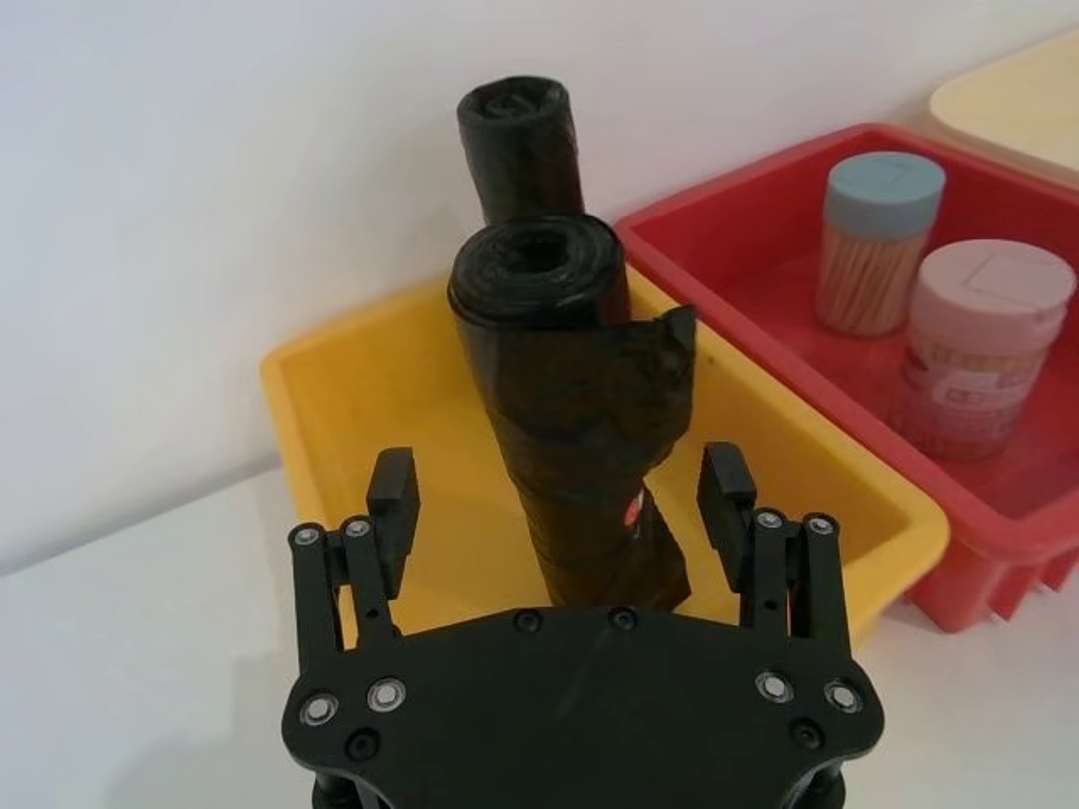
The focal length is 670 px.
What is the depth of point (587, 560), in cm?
21.3
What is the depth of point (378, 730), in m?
0.099
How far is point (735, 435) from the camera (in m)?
0.269
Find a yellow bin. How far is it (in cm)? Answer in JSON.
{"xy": [339, 388], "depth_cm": 34.5}
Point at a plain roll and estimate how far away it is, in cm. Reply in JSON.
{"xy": [523, 154], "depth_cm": 24.0}
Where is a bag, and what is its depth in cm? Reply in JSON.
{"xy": [567, 407], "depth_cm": 15.9}
